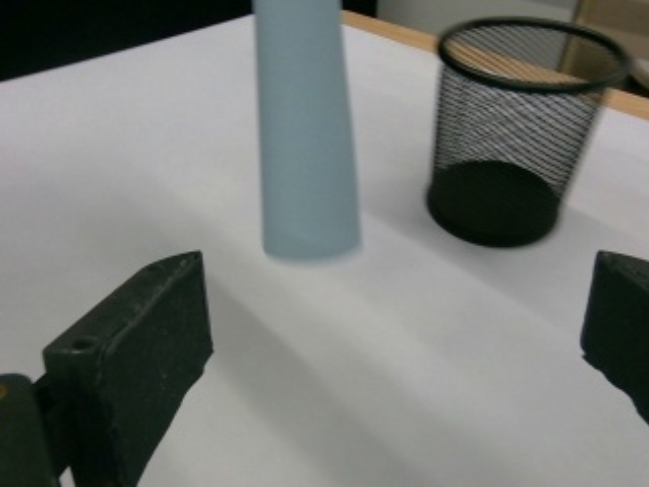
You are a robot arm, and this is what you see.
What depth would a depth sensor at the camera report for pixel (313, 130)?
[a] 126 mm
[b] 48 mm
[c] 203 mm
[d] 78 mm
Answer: [a] 126 mm
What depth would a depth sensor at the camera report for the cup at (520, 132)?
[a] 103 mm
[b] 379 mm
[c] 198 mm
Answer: [c] 198 mm
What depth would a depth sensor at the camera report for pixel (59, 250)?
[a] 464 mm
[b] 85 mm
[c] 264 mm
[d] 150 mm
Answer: [c] 264 mm
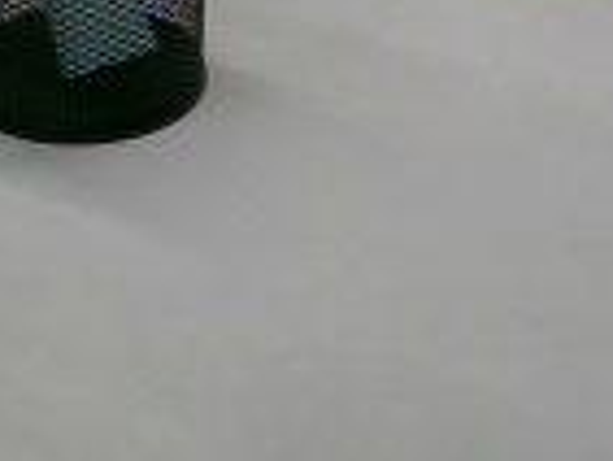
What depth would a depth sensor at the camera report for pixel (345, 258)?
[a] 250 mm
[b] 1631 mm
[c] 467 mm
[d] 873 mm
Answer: [a] 250 mm
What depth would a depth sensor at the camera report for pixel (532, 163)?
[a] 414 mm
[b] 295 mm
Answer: [b] 295 mm
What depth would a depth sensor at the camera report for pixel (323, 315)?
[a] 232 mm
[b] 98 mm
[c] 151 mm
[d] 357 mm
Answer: [a] 232 mm
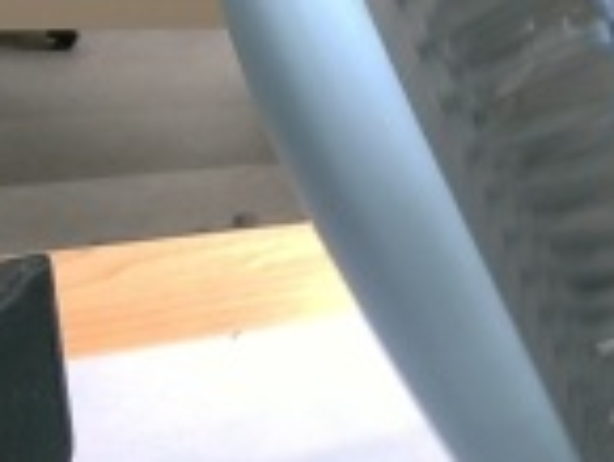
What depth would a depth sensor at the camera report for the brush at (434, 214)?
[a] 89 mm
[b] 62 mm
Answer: [a] 89 mm
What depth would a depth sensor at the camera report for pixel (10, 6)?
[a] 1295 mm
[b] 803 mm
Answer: [a] 1295 mm
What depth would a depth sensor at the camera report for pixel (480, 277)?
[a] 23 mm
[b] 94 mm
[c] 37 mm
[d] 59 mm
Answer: [b] 94 mm
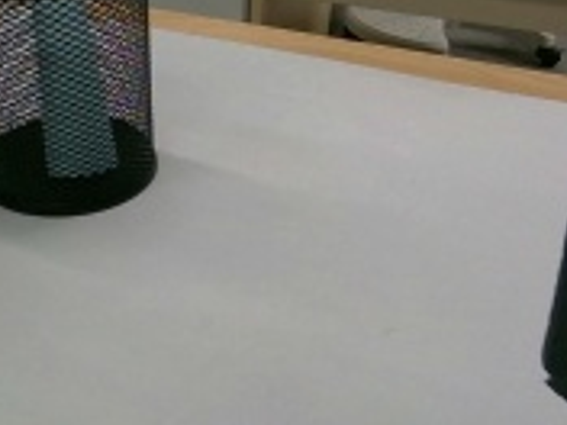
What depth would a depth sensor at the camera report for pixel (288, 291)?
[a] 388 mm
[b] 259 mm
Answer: [b] 259 mm
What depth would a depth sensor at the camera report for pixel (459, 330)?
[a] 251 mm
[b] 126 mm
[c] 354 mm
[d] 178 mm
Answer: [a] 251 mm
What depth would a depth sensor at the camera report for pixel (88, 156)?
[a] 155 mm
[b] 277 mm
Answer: [b] 277 mm
